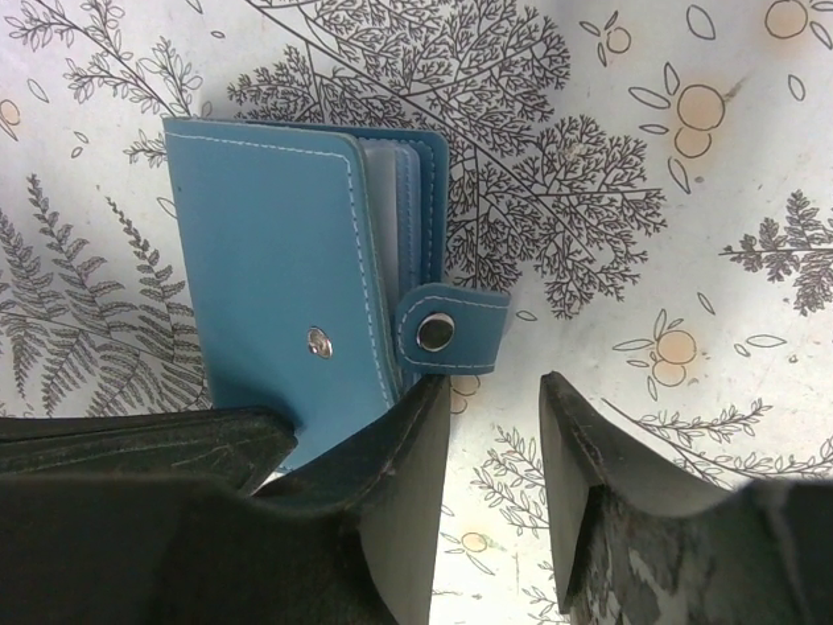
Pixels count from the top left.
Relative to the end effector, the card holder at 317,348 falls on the left.
